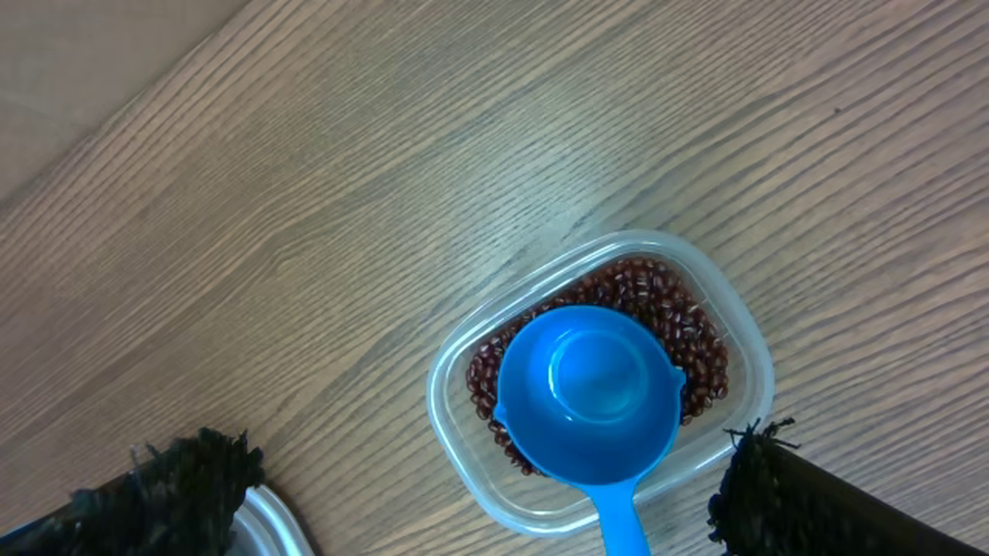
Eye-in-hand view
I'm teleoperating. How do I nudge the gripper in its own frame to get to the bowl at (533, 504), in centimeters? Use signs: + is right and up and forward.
(2.2, -14.4, 11.5)
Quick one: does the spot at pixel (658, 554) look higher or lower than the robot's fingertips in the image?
Lower
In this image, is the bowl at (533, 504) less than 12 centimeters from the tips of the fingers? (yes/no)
No
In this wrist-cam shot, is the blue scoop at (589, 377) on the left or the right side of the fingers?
right
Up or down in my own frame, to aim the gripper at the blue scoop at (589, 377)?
down
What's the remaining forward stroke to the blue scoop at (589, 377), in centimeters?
15.3
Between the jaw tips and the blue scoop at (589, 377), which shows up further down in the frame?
The jaw tips
